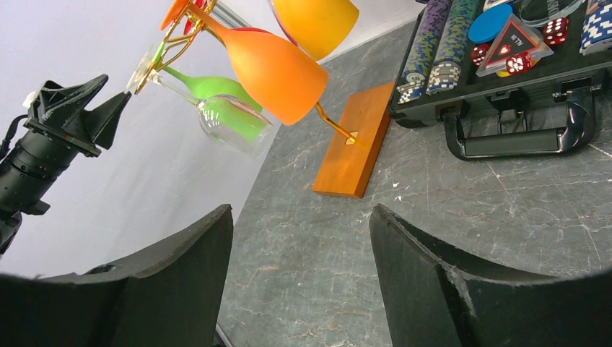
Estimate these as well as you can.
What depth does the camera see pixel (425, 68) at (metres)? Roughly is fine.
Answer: 0.43 m.
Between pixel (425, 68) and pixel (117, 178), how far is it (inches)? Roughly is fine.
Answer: 29 in.
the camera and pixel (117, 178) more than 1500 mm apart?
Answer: No.
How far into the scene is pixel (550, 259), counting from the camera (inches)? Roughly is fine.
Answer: 11 in.
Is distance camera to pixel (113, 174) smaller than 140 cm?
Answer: Yes.
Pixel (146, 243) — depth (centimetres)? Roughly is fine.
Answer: 80 cm.
